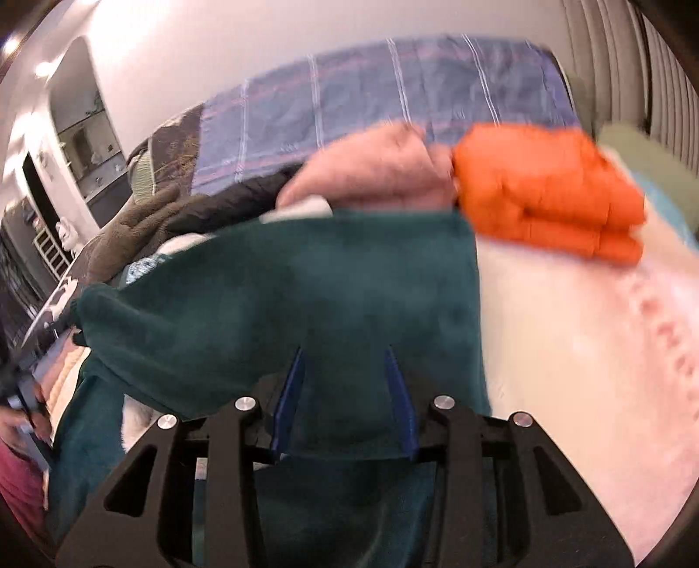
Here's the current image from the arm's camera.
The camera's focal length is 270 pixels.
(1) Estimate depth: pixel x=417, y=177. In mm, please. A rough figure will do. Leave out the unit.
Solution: 260
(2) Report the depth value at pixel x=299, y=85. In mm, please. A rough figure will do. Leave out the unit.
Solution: 804
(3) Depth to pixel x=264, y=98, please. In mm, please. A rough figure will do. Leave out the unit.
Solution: 841
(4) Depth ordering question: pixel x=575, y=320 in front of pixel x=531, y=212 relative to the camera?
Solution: yes
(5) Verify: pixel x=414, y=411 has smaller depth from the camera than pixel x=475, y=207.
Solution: yes
